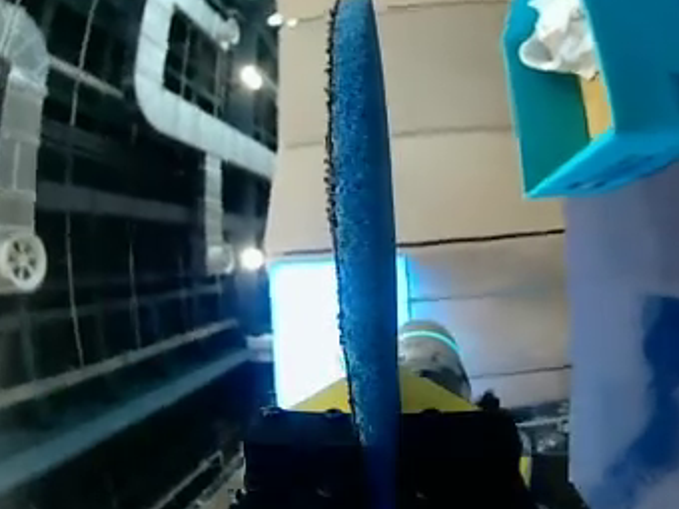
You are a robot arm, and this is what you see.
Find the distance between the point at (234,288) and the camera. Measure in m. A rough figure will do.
approximately 6.84 m
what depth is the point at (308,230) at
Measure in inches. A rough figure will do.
approximately 82 in
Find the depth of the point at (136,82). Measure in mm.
approximately 4668 mm
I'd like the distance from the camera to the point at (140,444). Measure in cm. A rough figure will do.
approximately 473 cm
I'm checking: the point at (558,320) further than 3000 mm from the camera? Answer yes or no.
no
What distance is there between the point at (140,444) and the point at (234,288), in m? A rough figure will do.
approximately 3.02 m
